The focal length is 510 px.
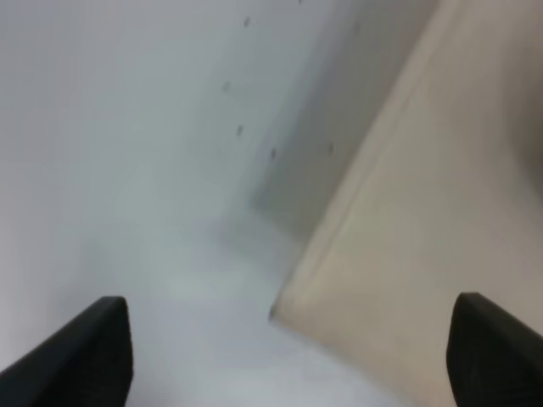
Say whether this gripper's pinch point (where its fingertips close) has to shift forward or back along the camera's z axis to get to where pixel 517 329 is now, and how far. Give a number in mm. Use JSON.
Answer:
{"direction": "back", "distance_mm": 22}

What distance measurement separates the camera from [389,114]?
0.293 meters

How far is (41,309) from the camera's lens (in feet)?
1.130

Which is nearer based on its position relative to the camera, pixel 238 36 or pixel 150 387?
pixel 238 36

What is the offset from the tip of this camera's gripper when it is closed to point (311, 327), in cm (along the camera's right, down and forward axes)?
(2.0, 5.0, 21.8)

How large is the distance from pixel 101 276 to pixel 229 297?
0.084 m

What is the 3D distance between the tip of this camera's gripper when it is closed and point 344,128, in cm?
19.2

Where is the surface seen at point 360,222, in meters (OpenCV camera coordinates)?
(0.051, 0.010, 0.315)

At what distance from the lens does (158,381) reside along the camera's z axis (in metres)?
0.358

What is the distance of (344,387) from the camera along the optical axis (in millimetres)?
355

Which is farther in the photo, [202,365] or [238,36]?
[202,365]

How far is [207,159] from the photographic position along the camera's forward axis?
0.309 metres

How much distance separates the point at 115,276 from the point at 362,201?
0.166 meters

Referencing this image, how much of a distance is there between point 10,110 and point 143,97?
0.080m

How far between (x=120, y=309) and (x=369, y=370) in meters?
0.269

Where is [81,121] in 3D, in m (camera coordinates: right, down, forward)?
(-0.114, -0.050, 0.305)

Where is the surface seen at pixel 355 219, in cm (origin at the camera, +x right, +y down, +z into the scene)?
(4.9, 0.8, 31.4)

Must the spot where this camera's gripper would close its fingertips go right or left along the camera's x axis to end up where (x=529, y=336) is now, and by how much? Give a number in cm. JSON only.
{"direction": "right", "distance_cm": 4.5}

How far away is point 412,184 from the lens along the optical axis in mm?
304

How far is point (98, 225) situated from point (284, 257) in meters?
0.119

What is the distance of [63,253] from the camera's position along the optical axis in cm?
33.2

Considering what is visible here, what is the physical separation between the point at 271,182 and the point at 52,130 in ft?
0.437

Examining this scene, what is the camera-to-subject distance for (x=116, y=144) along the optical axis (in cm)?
30.9

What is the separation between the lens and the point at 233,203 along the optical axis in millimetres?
317
